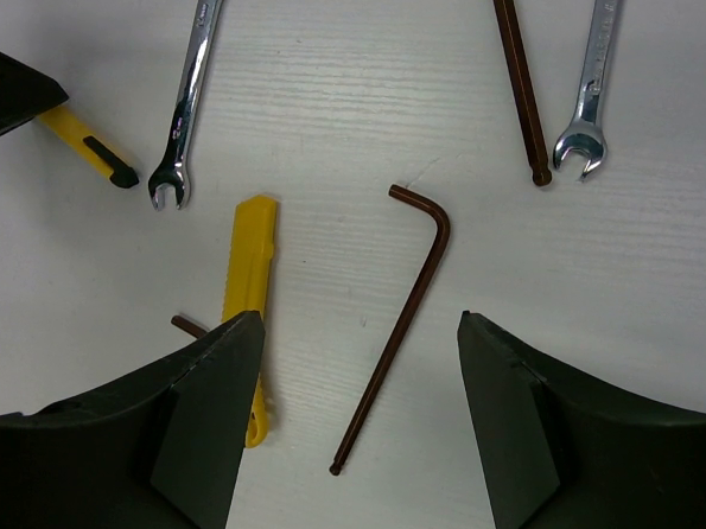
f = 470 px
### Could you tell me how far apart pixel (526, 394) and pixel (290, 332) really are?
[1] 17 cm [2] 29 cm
[1]

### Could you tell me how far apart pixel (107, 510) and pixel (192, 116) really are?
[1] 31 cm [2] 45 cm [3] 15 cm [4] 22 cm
[4]

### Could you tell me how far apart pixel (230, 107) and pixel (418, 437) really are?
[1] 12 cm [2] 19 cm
[2]

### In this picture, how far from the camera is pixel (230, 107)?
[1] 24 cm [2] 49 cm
[1]

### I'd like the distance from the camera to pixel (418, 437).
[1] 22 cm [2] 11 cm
[1]

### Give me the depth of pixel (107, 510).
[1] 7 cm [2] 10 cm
[1]

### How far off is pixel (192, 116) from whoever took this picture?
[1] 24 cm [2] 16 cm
[1]

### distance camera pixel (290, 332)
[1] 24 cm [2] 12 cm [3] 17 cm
[1]

